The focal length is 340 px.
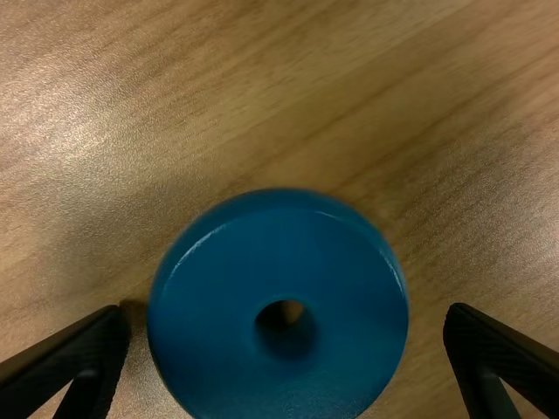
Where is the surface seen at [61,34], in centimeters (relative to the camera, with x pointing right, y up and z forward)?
(-5.4, 4.2, 8.2)

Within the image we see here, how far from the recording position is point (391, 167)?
9.7 cm

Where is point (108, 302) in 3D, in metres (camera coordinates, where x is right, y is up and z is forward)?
(-0.048, -0.026, 0.094)

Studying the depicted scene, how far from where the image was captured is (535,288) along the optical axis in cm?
10.9

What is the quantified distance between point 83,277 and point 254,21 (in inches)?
3.21

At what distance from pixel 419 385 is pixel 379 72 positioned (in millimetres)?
98

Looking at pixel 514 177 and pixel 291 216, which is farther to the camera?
pixel 514 177

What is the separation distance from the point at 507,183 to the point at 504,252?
22mm

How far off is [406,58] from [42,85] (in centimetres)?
9.4

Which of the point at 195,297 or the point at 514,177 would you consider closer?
the point at 195,297

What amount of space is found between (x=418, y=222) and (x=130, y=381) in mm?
96

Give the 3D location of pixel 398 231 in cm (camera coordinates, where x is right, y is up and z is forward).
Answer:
(3.4, -0.7, 10.0)

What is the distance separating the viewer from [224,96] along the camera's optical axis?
0.291ft

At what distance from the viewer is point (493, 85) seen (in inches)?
3.80

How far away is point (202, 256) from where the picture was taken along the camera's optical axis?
77 mm

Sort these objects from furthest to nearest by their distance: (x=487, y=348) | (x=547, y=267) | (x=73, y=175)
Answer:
1. (x=547, y=267)
2. (x=73, y=175)
3. (x=487, y=348)

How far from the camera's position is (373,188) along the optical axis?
3.83 inches

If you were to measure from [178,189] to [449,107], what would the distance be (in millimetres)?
79

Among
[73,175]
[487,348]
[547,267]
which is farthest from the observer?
[547,267]

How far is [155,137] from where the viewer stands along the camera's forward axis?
3.48 inches

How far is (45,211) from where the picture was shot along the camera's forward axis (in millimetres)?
88

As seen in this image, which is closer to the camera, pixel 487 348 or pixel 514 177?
pixel 487 348

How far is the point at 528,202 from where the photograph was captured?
0.340 ft
